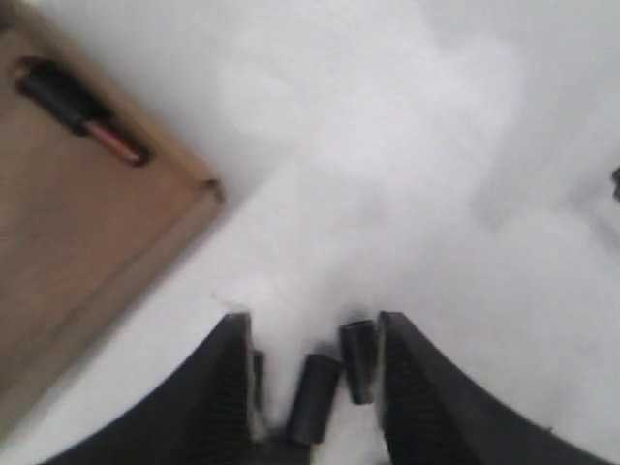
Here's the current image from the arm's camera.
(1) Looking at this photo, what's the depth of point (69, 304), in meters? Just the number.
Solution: 0.193
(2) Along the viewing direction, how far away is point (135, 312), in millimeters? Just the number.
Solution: 195
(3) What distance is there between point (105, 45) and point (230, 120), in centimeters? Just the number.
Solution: 6.3
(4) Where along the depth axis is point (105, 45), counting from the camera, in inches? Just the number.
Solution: 8.3
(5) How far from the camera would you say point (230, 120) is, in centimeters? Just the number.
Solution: 21.1
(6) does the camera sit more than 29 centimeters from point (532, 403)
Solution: No
